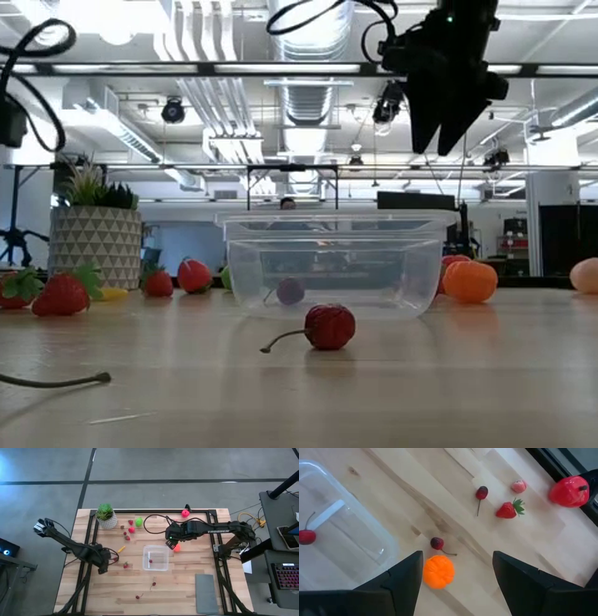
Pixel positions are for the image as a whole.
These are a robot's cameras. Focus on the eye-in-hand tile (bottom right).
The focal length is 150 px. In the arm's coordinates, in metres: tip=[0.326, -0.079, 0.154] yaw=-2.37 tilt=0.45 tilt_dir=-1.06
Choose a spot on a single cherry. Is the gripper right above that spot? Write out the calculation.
Single cherry: pixel (305, 536)
Spot straight below the gripper: (442, 548)
Error right in the picture ≈ -0.202 m
Error up in the picture ≈ 0.019 m
Picture right, in the arm's axes = (cos(yaw), sin(yaw)) = (cos(-2.37), sin(-2.37)) = (-0.717, -0.697)
Picture up, in the arm's axes = (-sin(yaw), cos(yaw)) = (0.697, -0.717)
Move = error right * picture right + error up * picture up = -0.202 * (-0.717, -0.697) + 0.019 * (0.697, -0.717) = (0.158, 0.127) m
Target = tip + move = (0.326, -0.079) + (0.158, 0.127) = (0.484, 0.048) m
Distance to move = sqrt(0.158^2 + 0.127^2) = 0.203 m
Lined up (within 0.02 m)? 0.203 >= 0.02, so no
